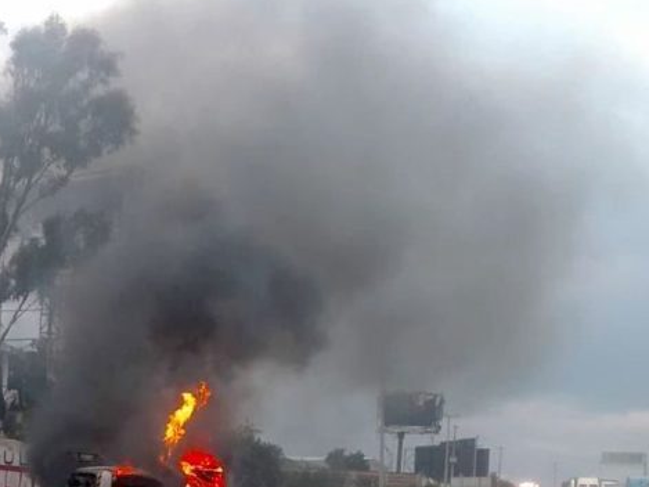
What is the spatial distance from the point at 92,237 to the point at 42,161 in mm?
4034

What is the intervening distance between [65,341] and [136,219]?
326 cm

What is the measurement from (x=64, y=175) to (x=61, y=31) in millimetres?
3602

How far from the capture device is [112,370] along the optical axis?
28955 mm

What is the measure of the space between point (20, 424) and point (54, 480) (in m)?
9.78

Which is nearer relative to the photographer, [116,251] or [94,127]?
[116,251]

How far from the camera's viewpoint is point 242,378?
31.3 meters

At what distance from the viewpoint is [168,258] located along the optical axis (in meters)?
29.8

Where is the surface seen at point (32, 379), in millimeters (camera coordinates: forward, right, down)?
(37018, -7105, 3308)

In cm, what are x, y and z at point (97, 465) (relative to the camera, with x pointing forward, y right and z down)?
(2345, -349, 342)

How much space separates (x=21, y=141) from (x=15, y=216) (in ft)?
6.23

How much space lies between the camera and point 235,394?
31.3 m

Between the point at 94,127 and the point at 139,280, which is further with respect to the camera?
the point at 94,127

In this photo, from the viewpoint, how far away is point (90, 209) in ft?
120

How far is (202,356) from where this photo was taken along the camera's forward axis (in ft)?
98.1

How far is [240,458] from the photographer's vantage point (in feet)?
117

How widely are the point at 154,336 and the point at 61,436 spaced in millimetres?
2633

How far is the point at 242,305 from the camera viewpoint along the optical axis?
2982 cm

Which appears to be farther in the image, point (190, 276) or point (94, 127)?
point (94, 127)

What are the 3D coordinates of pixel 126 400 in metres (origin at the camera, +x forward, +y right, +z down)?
(28.56, -3.70, 2.93)

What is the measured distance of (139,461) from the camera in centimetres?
2743
